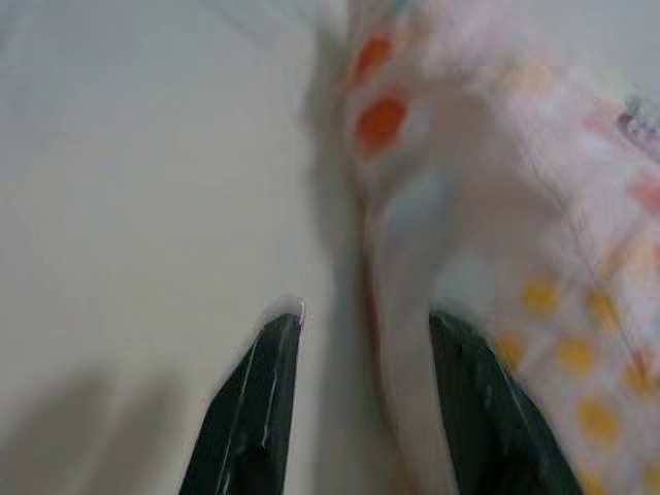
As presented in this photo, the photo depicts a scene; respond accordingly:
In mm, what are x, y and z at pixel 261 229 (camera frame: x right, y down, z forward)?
(-47, -12, 279)

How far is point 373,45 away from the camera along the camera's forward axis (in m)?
0.351

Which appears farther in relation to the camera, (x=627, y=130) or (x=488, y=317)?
(x=627, y=130)

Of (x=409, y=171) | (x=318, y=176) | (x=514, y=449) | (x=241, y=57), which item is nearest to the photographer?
(x=514, y=449)

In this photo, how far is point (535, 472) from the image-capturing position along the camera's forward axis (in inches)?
2.55

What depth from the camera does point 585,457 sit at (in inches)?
5.53

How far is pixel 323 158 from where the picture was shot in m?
0.352

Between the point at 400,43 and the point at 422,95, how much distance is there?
71 millimetres

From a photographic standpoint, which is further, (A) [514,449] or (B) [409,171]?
(B) [409,171]

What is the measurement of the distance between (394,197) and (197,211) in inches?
4.87

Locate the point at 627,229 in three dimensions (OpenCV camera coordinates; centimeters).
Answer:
(13.0, -0.8, 18.5)

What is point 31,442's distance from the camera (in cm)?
16.3

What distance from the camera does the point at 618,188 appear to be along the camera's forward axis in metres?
0.200

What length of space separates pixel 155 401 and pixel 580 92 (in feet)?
0.961

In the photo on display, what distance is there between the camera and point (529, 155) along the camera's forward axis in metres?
0.211

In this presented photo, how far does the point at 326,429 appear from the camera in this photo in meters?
0.217

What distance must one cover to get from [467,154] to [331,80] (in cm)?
24.7

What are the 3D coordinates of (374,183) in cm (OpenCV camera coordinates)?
(2.9, -4.6, 29.7)

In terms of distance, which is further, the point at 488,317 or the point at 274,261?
the point at 274,261

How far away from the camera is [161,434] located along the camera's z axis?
18.4cm

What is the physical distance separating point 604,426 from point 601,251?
72 millimetres

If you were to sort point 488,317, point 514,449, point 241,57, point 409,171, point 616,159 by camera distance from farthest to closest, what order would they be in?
point 241,57 > point 409,171 > point 616,159 > point 488,317 > point 514,449

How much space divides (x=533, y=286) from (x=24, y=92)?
307 mm
